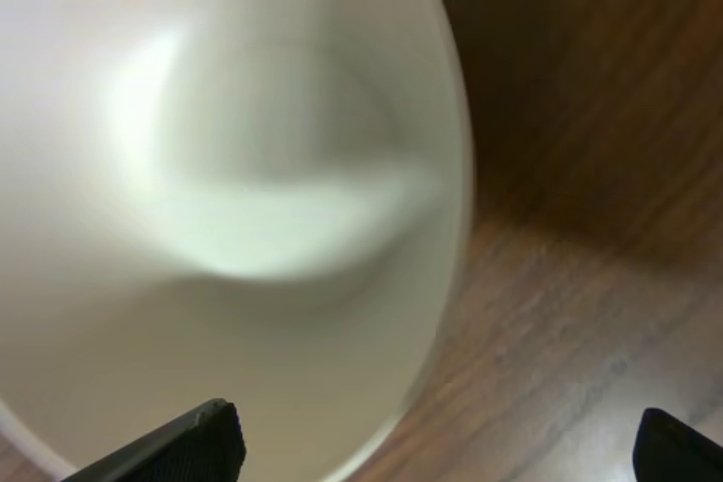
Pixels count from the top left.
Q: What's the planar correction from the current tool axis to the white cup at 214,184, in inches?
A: Go 3 in to the left and 1 in up.
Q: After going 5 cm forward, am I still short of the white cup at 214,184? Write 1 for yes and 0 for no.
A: 1
